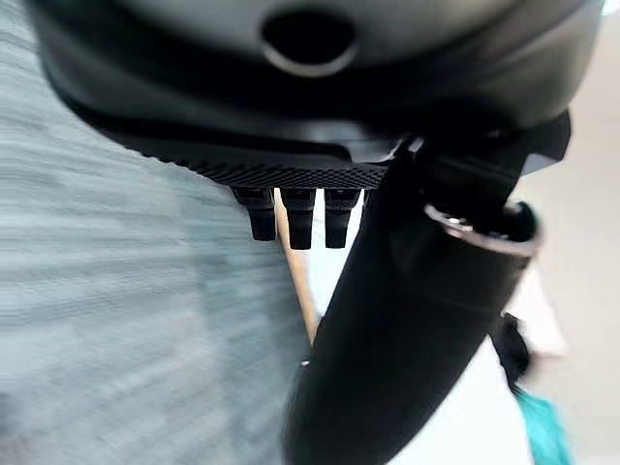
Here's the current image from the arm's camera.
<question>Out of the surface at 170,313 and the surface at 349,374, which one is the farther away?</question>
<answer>the surface at 170,313</answer>
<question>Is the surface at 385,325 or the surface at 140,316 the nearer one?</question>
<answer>the surface at 385,325</answer>
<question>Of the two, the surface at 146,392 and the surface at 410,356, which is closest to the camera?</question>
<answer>the surface at 410,356</answer>
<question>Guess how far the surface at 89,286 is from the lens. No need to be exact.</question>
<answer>598 mm</answer>
